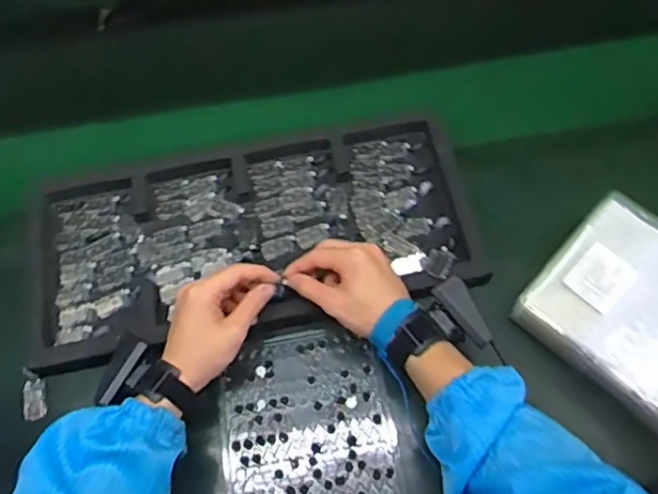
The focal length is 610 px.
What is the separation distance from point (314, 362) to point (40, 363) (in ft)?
0.927

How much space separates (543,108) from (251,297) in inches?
16.48

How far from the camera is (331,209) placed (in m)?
0.695

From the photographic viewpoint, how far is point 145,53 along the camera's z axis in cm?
91.0

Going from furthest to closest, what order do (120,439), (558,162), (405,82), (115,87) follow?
(115,87) → (405,82) → (558,162) → (120,439)

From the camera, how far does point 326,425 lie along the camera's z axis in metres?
0.607

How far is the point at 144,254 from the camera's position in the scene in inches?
26.79

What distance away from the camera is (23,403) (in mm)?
625

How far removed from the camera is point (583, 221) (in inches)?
24.78

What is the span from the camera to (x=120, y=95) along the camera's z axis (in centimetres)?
91.4

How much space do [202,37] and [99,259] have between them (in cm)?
39.7

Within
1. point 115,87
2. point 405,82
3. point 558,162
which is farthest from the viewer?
point 115,87

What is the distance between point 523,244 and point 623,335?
0.432 feet

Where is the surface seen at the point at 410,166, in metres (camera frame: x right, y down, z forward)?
(0.097, -0.095, 0.720)

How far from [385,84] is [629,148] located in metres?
0.304

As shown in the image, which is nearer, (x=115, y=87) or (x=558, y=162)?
(x=558, y=162)

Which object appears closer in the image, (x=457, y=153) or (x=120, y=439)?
(x=120, y=439)

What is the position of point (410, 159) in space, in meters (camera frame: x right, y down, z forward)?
(0.097, -0.105, 0.724)

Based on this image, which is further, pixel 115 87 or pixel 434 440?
pixel 115 87

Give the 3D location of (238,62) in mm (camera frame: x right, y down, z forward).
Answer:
(-130, -267, 880)

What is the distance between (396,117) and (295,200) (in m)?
0.167

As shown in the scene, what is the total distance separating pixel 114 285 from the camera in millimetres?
669

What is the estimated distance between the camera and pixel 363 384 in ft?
2.040
